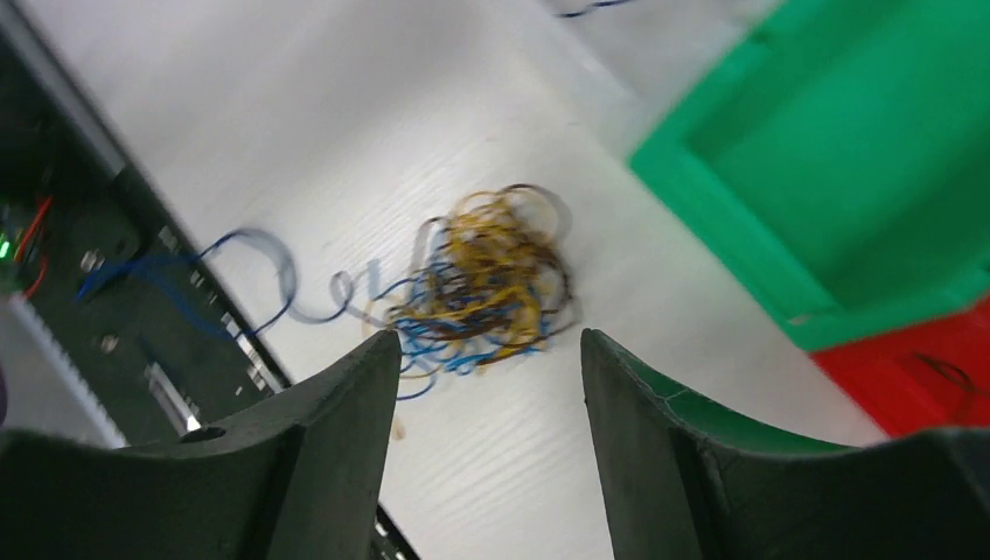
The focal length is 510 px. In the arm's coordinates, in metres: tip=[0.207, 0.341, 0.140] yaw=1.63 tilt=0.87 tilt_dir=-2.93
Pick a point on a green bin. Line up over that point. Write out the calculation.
Green bin: at (816, 158)
Spot straight below the gripper: (530, 304)
Error right in the image ~ 0.141 m
Error up in the image ~ 0.075 m
Image right, in the arm's axes = (cos(yaw), sin(yaw)) = (cos(1.63), sin(1.63)) = (-0.059, 0.998)
Image up, in the arm's axes = (-sin(yaw), cos(yaw)) = (-0.998, -0.059)
Move = error right * image right + error up * image up = 0.141 * (-0.059, 0.998) + 0.075 * (-0.998, -0.059) = (-0.083, 0.136) m
New position = tip + move = (0.207, 0.341) + (-0.083, 0.136) = (0.124, 0.477) m
Distance to move = sqrt((-0.083)**2 + 0.136**2) = 0.159 m
Already lined up (within 0.02 m)? 0.159 >= 0.02, so no
